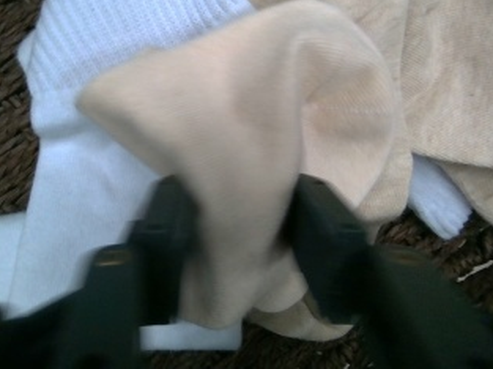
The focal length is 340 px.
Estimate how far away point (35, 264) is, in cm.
11.0
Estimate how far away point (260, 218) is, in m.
0.08
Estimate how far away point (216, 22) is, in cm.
9.9
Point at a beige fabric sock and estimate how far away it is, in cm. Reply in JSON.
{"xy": [254, 106], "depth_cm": 7.7}
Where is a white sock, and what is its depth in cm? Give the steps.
Position in the image: (438, 204)
Edges: (416, 213), (450, 180)
Span in pixels = √((450 − 416)² + (213 − 180)²) = 47 px
Actual span ≈ 1.9 cm
Depth = focal length × actual span ÷ span in pixels = 340 × 1.9 ÷ 47 = 13.7 cm
